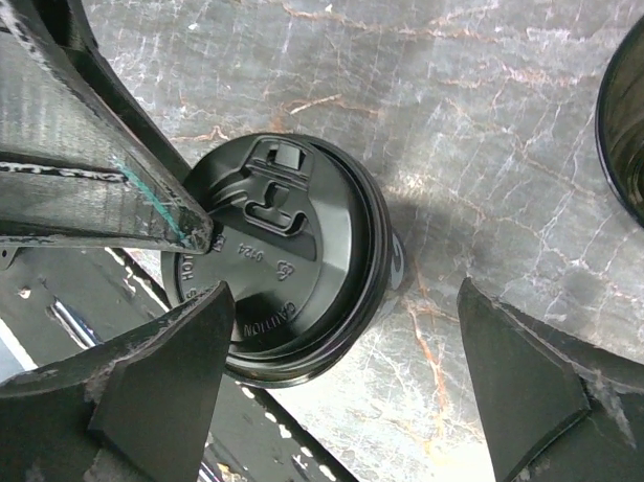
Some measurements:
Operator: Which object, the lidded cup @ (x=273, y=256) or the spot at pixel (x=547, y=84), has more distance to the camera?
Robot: the spot at pixel (x=547, y=84)
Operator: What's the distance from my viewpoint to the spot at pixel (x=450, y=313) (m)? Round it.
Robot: approximately 0.23 metres
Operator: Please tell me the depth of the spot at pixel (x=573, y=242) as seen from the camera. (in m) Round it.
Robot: approximately 0.21 metres
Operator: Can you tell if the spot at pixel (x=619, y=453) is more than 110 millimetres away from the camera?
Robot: no
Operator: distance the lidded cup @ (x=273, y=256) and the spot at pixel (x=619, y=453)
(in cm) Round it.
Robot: approximately 12 centimetres
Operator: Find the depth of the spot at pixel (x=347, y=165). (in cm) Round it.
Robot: approximately 16 centimetres
